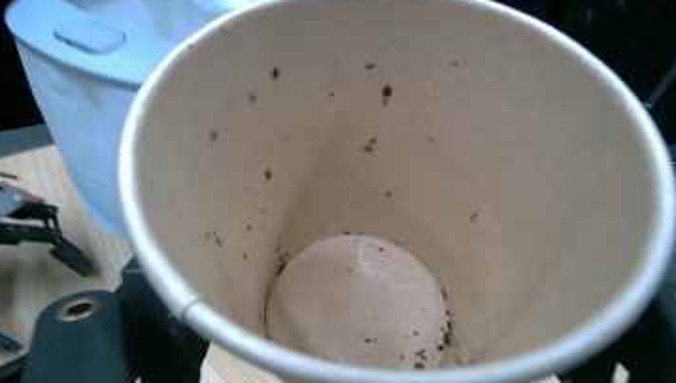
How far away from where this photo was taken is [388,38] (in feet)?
0.318

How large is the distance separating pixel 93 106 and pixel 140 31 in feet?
0.158

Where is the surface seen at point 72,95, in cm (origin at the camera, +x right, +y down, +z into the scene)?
(-14.4, -5.2, 21.7)

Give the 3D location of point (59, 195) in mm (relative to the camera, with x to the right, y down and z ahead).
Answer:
(-308, 4, 443)

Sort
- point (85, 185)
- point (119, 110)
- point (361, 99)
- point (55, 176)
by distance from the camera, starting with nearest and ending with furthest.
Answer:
point (361, 99) < point (119, 110) < point (85, 185) < point (55, 176)

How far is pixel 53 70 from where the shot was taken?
210mm

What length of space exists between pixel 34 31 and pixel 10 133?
1.389 m

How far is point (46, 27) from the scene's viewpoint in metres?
0.212

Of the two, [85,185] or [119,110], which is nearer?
[119,110]

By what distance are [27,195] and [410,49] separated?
385 mm

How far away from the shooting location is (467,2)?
0.088m

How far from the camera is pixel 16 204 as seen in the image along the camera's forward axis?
317 mm

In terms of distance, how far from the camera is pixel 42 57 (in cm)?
20.6

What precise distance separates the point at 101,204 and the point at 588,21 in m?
1.769

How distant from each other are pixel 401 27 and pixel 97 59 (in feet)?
0.568

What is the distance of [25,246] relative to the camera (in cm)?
39.6

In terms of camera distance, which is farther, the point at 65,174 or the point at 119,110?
the point at 65,174

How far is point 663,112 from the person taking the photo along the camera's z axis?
1.794m

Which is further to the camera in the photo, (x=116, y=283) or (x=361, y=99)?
(x=116, y=283)

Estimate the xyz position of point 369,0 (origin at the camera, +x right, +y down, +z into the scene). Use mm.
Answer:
(7, -43, 92)

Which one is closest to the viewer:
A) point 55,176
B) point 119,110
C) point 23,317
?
point 119,110

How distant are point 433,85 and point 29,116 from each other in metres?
1.557

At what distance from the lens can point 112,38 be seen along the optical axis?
0.205 meters
